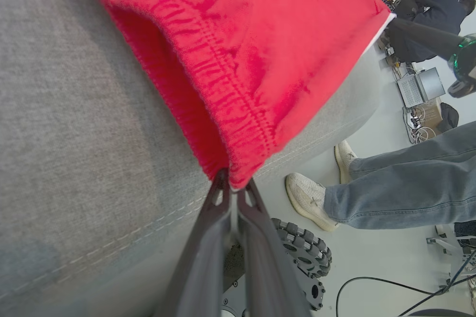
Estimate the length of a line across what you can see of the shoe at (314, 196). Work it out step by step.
Physical span ≈ 10.9 cm
Edge pixels: (302, 215), (322, 186)
Span in pixels = √((322 − 302)² + (215 − 186)²) = 35 px
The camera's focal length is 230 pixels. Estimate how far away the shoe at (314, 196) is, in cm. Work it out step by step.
Depth = focal length × physical span ÷ span in pixels = 230 × 10.9 ÷ 35 = 71.6 cm
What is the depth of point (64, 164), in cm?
8.3
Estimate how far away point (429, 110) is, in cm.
218.4
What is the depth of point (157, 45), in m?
0.10
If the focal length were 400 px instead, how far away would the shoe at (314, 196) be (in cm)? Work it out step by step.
Depth = focal length × physical span ÷ span in pixels = 400 × 10.9 ÷ 35 = 124.6 cm
